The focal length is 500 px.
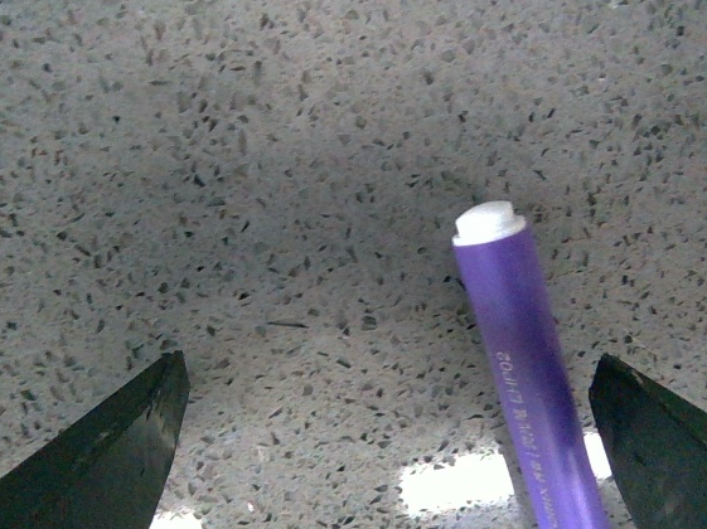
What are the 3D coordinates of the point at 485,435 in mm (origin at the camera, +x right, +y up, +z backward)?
(30, -39, -116)

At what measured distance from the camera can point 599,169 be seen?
11.3cm

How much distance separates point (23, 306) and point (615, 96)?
134 mm

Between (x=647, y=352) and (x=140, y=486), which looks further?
(x=647, y=352)

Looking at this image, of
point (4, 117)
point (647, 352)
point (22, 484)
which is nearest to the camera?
point (22, 484)

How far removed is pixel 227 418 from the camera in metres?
0.108

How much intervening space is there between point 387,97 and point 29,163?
0.074 metres

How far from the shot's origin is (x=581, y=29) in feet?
0.360

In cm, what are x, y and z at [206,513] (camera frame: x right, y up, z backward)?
(-3.3, -5.5, -10.9)

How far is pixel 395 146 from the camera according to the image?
10.7 centimetres

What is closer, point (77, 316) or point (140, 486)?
point (140, 486)

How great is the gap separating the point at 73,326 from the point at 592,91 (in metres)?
0.122

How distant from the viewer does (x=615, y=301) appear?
0.117m

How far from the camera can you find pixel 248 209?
10.4 centimetres

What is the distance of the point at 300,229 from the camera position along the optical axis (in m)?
0.106

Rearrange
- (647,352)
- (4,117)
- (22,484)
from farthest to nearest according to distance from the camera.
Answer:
1. (647,352)
2. (4,117)
3. (22,484)

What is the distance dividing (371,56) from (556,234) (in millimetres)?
56

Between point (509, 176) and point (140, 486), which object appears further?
point (509, 176)

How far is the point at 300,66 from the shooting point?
10.3cm

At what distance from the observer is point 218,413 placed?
10.7 centimetres

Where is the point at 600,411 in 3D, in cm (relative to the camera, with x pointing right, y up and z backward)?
(5.0, -3.0, -10.2)

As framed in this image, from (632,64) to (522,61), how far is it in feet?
0.083
